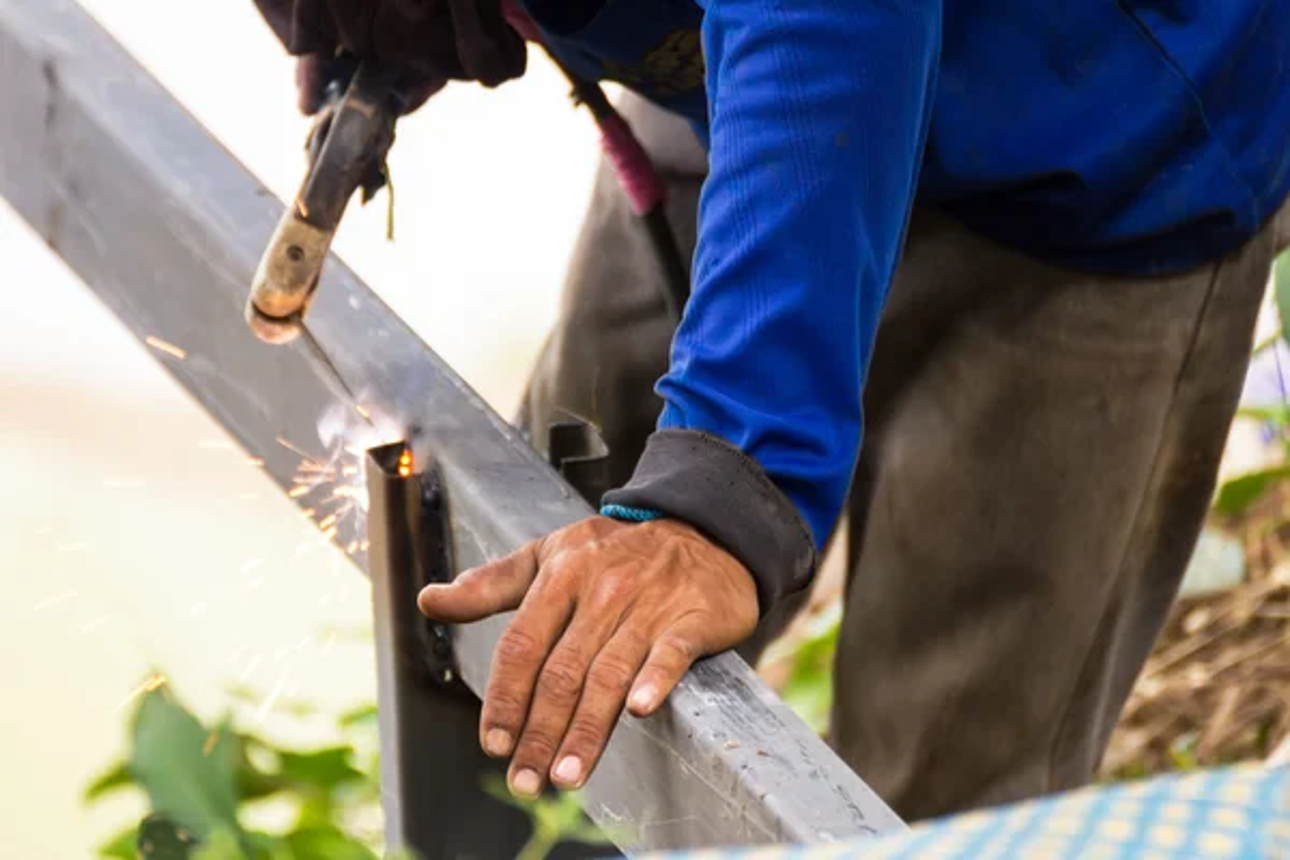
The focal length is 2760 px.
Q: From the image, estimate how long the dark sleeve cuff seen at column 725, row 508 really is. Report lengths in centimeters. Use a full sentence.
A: The longest side of the dark sleeve cuff seen at column 725, row 508 is approximately 11 cm.
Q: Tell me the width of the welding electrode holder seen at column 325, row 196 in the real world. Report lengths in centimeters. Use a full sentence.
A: The welding electrode holder seen at column 325, row 196 has a width of 4 cm.
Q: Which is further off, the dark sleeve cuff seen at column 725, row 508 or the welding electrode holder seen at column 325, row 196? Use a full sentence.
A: Between the welding electrode holder seen at column 325, row 196 and the dark sleeve cuff seen at column 725, row 508, the one that lies farther from the camera is the welding electrode holder.
